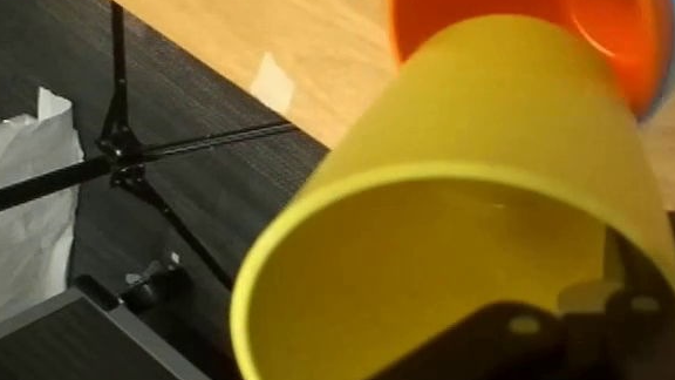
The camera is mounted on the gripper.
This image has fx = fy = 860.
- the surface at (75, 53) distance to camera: 1766mm
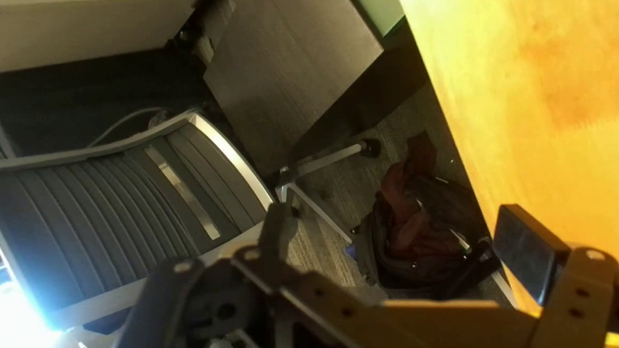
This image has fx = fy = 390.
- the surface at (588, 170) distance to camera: 270mm
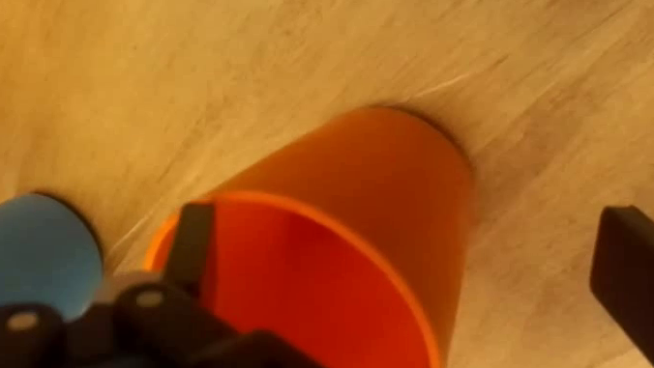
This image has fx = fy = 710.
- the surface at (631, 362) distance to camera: 231mm
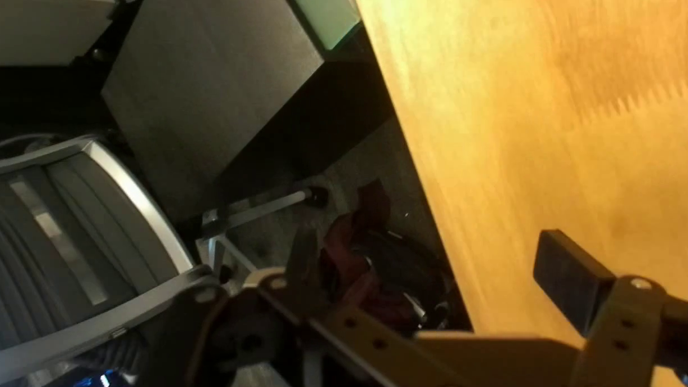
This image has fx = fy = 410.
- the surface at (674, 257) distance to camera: 162mm
